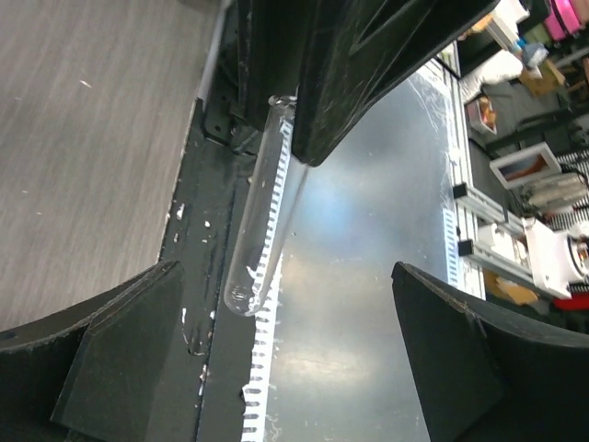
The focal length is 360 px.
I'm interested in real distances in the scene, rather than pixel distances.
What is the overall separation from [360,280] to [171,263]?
0.359m

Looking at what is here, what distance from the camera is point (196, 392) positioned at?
30.6 cm

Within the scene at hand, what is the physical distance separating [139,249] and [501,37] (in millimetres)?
1439

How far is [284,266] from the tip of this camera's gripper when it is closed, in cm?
25.1

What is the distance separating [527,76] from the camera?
346.1cm

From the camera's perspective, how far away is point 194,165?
36.1 centimetres

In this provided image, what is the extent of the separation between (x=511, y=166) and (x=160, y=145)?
346.9 cm

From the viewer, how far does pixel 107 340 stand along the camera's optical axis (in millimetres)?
87

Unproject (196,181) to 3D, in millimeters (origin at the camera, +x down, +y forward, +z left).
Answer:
(-41, 358, 98)

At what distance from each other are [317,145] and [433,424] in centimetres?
9.2

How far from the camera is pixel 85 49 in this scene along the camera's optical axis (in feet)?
1.052

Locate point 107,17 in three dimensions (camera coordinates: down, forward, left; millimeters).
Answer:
(-197, 342, 180)

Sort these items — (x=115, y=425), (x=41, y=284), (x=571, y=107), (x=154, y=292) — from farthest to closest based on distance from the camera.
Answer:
(x=571, y=107) > (x=41, y=284) > (x=154, y=292) > (x=115, y=425)

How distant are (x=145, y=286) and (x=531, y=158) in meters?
3.592

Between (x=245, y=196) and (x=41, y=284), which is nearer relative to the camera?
(x=41, y=284)

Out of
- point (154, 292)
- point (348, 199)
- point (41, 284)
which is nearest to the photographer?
point (154, 292)

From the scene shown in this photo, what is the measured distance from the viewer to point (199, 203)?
35.3 cm

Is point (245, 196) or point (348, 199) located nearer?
point (245, 196)

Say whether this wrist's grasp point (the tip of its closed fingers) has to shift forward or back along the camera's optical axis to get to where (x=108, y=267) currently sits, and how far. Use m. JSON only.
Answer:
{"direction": "forward", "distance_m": 0.139}

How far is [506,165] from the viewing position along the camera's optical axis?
10.325ft

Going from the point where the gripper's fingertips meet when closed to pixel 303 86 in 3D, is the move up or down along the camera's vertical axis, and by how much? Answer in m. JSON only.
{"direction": "up", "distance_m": 0.057}

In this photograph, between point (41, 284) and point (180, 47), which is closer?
point (41, 284)

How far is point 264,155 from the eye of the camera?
0.124m

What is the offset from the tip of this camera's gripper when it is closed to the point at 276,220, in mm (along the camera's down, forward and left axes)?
(-19, -21, 3)

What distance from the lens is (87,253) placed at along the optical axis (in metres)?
0.281

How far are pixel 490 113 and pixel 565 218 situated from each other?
4.109ft

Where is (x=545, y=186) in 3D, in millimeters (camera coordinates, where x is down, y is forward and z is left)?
(-339, 3324, -2324)
